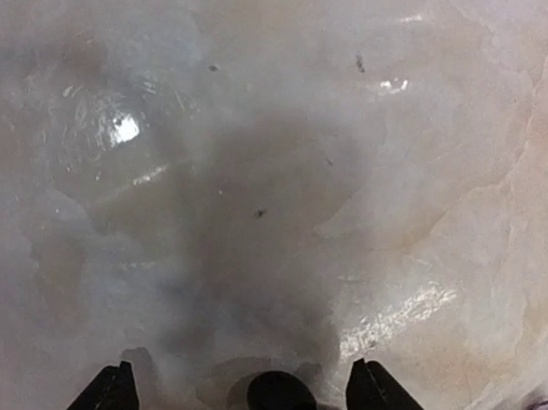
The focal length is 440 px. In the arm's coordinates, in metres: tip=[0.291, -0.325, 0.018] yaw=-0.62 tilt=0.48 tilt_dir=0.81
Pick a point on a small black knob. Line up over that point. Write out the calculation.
Small black knob: at (282, 404)
Spot straight below the gripper: (238, 366)
Error right in the image: about 0.011 m
Error up in the image: about -0.008 m
Image right, in the arm's axes = (cos(yaw), sin(yaw)) = (cos(-0.62), sin(-0.62)) = (0.814, -0.581)
Image up, in the arm's axes = (-sin(yaw), cos(yaw)) = (0.581, 0.814)
Move = error right * image right + error up * image up = 0.011 * (0.814, -0.581) + (-0.008) * (0.581, 0.814) = (0.004, -0.013) m
New position = tip + move = (0.291, -0.325) + (0.004, -0.013) = (0.295, -0.338) m
Distance to move = sqrt(0.004^2 + (-0.013)^2) = 0.014 m
Lined up before the move (within 0.02 m)? 0.014 < 0.02, so yes
